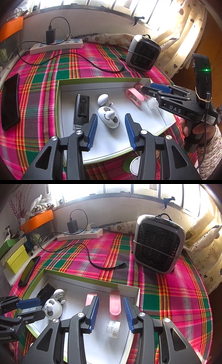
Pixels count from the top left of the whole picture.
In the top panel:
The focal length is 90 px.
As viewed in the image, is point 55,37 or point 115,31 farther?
point 115,31

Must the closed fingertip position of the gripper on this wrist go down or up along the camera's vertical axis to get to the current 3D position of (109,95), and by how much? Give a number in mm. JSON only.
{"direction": "up", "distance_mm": 32}

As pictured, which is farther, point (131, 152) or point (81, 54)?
point (81, 54)

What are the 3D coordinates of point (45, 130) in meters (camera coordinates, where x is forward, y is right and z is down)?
(0.108, -0.117, 0.064)

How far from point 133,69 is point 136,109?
0.613 feet

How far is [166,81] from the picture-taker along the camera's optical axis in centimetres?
35.6

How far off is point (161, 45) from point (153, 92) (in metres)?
0.487

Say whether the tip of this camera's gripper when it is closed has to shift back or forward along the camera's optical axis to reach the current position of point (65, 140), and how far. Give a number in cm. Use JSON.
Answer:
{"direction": "back", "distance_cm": 6.5}

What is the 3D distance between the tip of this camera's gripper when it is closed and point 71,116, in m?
0.073

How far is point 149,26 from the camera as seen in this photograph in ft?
1.413

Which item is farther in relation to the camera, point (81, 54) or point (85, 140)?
point (81, 54)

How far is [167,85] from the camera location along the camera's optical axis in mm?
339

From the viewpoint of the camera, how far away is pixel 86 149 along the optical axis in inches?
2.50

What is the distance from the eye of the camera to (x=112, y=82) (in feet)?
0.647

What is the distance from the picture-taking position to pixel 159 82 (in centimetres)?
32.3

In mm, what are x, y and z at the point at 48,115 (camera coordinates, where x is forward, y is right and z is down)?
(127, -118, 40)

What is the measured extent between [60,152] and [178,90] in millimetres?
235

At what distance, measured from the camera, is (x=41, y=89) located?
15.2 centimetres

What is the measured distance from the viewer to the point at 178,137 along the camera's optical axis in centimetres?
17.2

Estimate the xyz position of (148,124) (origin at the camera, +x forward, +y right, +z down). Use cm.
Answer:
(17.6, 8.7, 7.0)

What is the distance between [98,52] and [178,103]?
34.5 centimetres

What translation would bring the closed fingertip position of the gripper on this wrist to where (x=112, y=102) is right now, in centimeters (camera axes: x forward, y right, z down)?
(5.7, 0.4, -1.7)

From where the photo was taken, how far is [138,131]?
0.078m

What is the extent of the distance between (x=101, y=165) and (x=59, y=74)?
8.94 inches

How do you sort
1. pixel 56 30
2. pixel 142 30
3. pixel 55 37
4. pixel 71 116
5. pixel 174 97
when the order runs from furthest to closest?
pixel 142 30 > pixel 55 37 > pixel 56 30 > pixel 71 116 > pixel 174 97

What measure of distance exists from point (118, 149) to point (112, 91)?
0.130 meters

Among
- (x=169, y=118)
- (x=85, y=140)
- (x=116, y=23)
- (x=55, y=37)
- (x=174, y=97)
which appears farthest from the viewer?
(x=116, y=23)
